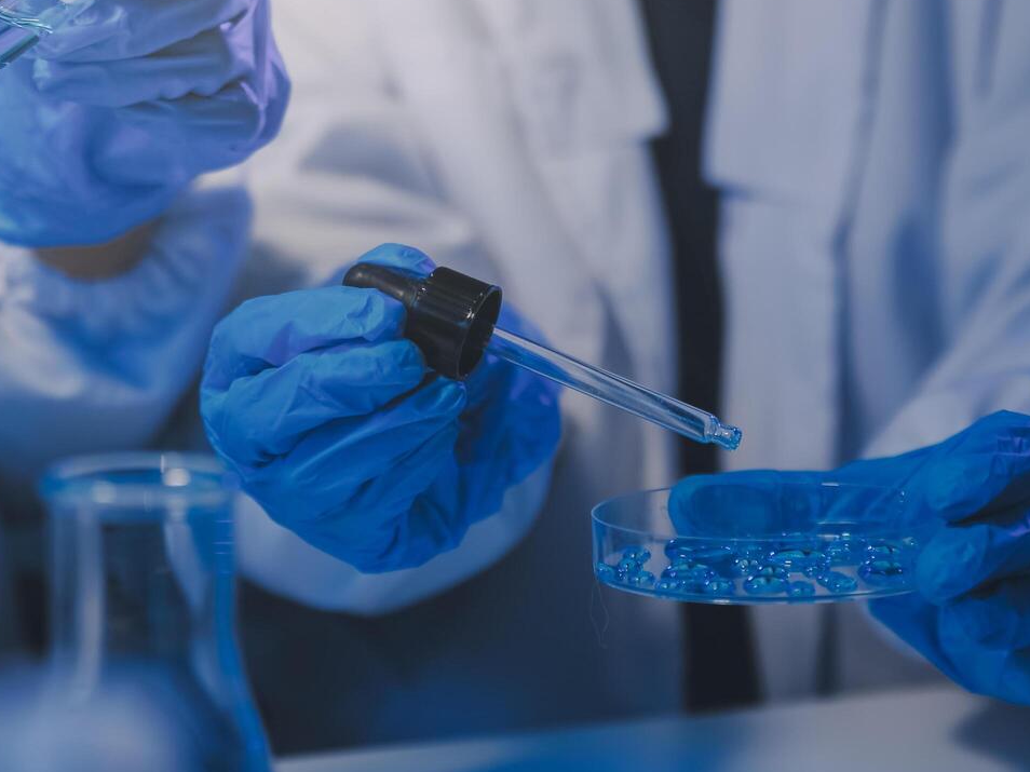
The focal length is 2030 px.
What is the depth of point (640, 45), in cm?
79.8
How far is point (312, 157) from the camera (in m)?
0.73
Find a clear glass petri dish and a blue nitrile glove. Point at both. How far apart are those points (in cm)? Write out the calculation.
Clear glass petri dish: pixel (758, 544), depth ≈ 55.2 cm
Blue nitrile glove: pixel (975, 555), depth ≈ 56.2 cm
Difference across the image ≈ 6.2 cm
Depth difference = 56.2 - 55.2 = 1.0 cm
Straight-line distance = √(difference across the image² + depth difference²) = √(6.2² + 1.0²) = 6.3 cm
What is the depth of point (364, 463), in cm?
57.8
